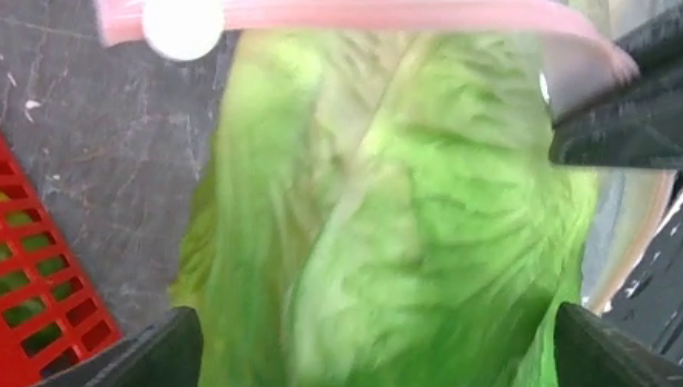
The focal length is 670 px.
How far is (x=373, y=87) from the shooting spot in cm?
12.5

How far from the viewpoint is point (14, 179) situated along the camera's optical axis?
36.8 cm

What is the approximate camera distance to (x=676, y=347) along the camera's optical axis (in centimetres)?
37.4

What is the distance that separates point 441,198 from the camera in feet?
0.399

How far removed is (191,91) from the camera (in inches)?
15.06

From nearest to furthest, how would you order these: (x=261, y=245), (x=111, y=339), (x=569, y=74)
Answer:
(x=569, y=74) → (x=261, y=245) → (x=111, y=339)

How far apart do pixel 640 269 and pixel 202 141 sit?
261 mm

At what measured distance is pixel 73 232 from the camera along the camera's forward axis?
39.5 centimetres

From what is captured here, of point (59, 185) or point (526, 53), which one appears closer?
point (526, 53)

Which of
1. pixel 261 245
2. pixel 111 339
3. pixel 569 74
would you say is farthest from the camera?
pixel 111 339

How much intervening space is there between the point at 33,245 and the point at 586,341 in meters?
0.308

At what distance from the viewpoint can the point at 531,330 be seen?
0.136 meters

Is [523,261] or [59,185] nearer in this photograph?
[523,261]

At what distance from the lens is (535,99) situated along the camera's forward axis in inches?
4.76

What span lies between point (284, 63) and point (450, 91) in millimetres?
34

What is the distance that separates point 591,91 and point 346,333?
0.062 meters

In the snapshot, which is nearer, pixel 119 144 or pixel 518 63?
pixel 518 63

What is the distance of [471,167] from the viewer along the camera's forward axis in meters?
0.122

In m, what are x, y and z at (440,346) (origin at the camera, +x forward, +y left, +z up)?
(0.127, -0.019, -0.030)

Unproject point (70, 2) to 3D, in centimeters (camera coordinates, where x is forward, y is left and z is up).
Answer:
(38.3, 14.8, 10.4)

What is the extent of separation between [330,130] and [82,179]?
301 mm

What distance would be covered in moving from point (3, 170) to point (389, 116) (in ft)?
1.028

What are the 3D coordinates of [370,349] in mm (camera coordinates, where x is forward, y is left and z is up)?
(126, -6, -30)
